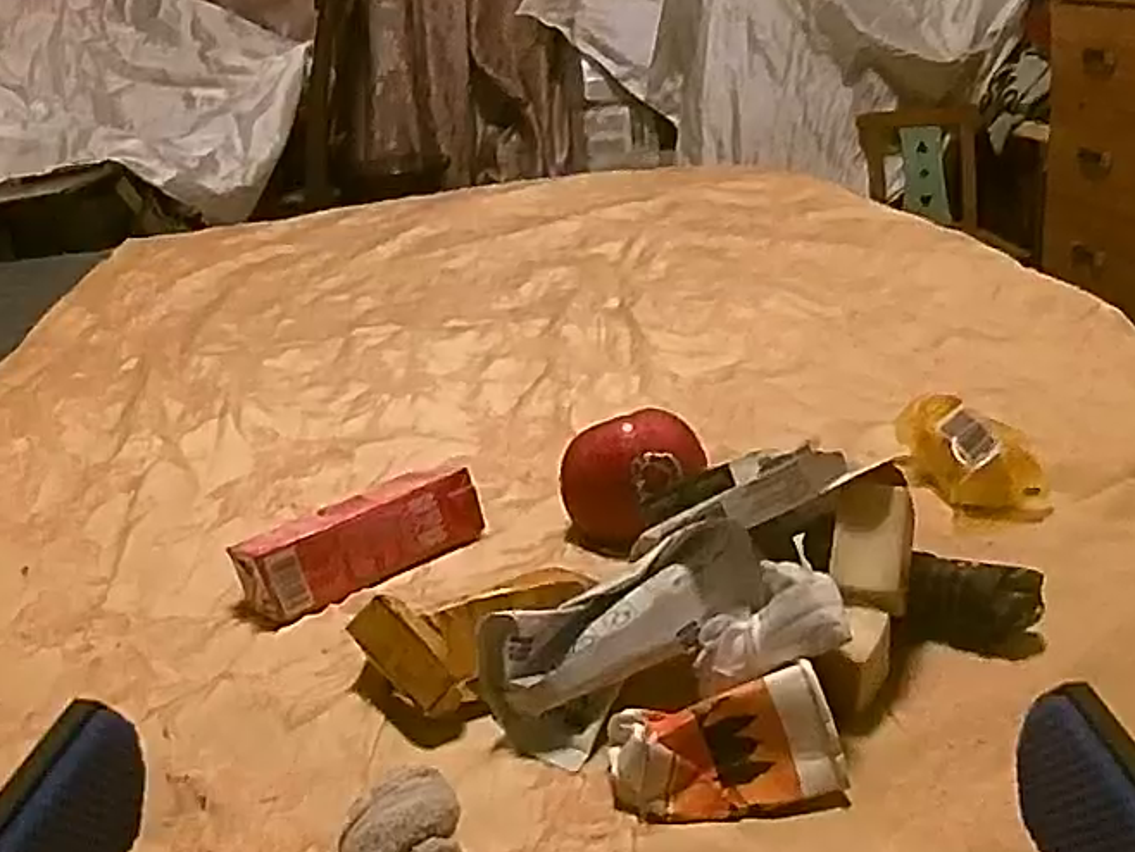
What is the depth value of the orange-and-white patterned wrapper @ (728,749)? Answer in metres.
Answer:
Roughly 0.382 metres.
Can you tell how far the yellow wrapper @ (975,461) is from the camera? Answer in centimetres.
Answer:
Roughly 54.3 centimetres.
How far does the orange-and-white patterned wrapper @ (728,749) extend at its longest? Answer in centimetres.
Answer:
Roughly 8.7 centimetres.
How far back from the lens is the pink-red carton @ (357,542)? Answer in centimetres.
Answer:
Roughly 52.4 centimetres.
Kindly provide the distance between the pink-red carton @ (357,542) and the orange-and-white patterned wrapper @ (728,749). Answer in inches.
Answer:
Roughly 9.1 inches.
